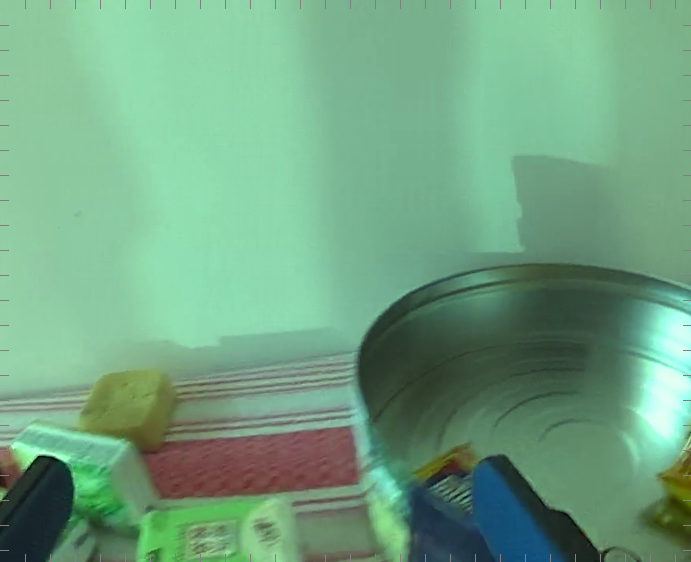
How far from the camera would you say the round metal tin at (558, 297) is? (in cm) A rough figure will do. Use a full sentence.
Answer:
The round metal tin at (558, 297) lies at roughly 30 centimeters from the camera.
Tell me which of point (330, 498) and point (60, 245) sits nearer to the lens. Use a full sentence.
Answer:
Checking point (330, 498) against point (60, 245), the one with less depth is point (330, 498).
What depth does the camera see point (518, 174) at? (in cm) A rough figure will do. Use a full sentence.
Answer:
The distance between the lens and point (518, 174) is 34 centimeters.
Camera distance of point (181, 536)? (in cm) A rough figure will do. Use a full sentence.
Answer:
Relative to the camera, point (181, 536) sits at a depth of 17 centimeters.
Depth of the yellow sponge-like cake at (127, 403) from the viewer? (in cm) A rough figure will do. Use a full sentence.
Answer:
In this image, the depth of the yellow sponge-like cake at (127, 403) is roughly 27 centimeters.
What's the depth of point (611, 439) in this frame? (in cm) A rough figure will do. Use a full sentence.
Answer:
The range from the camera to point (611, 439) is 24 centimeters.
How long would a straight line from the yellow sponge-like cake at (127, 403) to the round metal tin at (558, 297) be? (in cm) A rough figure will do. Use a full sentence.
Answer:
The distance separating the yellow sponge-like cake at (127, 403) and the round metal tin at (558, 297) is roughly 29 centimeters.
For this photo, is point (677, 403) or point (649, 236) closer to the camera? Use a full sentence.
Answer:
Between point (677, 403) and point (649, 236), the one closer to the camera is point (677, 403).
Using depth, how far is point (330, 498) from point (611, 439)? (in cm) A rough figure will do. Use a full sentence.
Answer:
Point (330, 498) and point (611, 439) sit about 17 centimeters from each other.
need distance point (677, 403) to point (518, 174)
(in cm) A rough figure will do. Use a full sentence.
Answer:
Between point (677, 403) and point (518, 174), the distance is 19 centimeters.
